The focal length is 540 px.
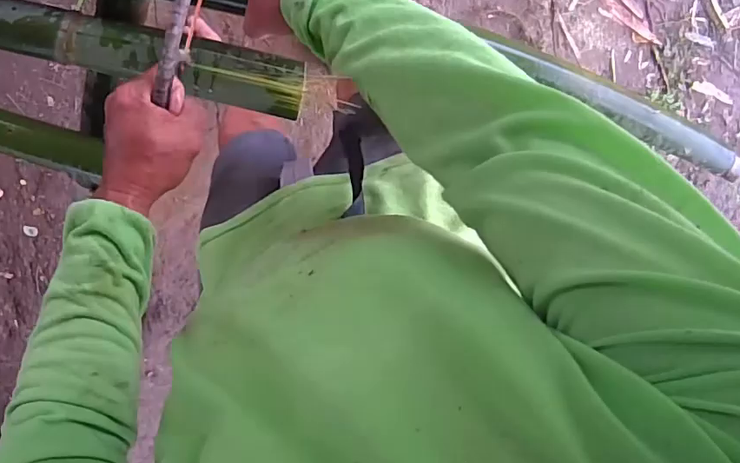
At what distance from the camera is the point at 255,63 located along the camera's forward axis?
0.48 meters

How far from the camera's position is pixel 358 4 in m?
0.36

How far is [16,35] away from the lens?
0.42 meters

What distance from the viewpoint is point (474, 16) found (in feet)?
3.85

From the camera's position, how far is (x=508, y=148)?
0.881ft

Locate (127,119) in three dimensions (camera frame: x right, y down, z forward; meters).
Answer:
(-0.173, -0.079, 0.349)

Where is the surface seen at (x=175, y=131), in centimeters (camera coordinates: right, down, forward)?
(-13.9, -7.1, 36.3)

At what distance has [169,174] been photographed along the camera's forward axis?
14.62 inches

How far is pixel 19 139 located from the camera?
19.52 inches

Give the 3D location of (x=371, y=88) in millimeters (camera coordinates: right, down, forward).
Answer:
(2, -94, 350)

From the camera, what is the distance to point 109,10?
473 millimetres

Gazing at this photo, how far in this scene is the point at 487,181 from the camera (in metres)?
0.27
